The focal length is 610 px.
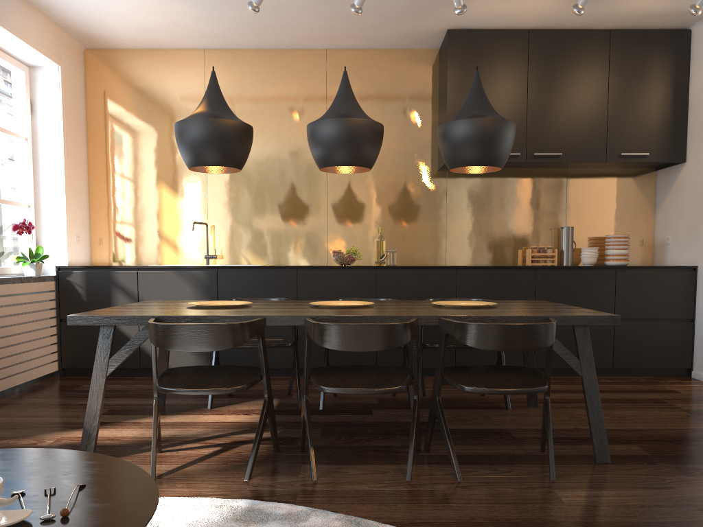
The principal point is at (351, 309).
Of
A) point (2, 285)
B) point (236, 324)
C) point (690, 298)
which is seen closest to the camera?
point (236, 324)

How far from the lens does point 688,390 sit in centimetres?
437

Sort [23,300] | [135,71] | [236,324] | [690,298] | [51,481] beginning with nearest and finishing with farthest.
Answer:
[51,481] → [236,324] → [23,300] → [690,298] → [135,71]

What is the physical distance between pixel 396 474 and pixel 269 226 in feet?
10.9

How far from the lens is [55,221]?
4981mm

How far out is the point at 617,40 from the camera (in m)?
4.87

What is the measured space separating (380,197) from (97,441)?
340 cm

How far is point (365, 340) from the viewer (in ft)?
8.10

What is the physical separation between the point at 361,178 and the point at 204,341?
3300 millimetres

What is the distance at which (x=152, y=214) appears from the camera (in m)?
5.45

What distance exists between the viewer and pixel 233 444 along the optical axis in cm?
307

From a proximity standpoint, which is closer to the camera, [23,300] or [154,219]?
[23,300]

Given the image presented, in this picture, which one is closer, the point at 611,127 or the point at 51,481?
the point at 51,481

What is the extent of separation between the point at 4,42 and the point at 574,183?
184 inches

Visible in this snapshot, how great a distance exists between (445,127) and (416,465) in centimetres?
170

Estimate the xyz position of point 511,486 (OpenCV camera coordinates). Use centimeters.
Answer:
(65, 73, 249)

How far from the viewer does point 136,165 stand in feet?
17.8

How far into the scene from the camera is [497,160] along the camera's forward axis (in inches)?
123

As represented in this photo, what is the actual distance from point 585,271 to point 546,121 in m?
1.25

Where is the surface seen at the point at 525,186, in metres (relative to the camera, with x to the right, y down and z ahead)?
(1.56, -1.10, 5.43)

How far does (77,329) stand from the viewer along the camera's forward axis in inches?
190

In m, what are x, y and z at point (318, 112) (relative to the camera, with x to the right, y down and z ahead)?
(-0.29, -1.74, 5.38)
